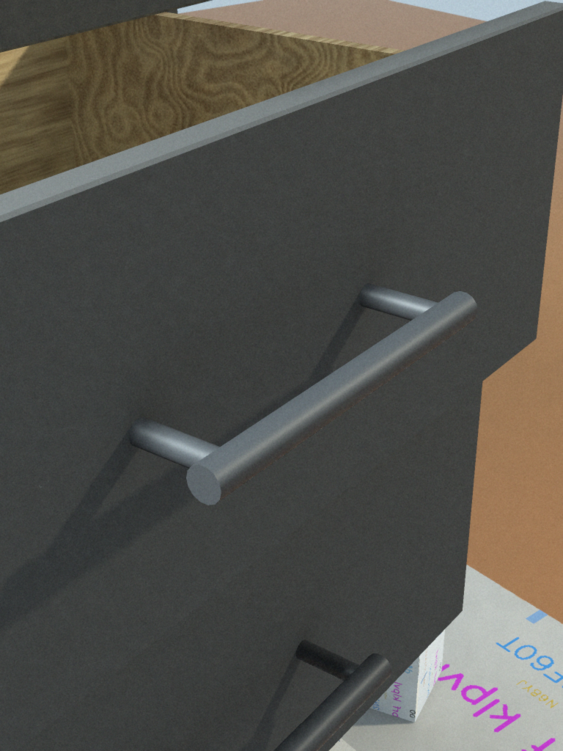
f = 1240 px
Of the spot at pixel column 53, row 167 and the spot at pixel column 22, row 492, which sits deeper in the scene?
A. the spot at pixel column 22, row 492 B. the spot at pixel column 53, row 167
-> B. the spot at pixel column 53, row 167
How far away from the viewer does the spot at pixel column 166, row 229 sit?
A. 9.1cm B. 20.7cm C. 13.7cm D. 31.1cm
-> D. 31.1cm
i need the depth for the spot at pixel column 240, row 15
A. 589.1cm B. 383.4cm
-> A. 589.1cm
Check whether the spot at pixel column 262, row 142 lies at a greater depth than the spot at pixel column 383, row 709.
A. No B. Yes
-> A. No
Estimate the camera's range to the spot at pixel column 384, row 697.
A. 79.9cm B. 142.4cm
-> A. 79.9cm
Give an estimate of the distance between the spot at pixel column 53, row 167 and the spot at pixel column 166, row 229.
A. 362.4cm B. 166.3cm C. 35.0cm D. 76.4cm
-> C. 35.0cm
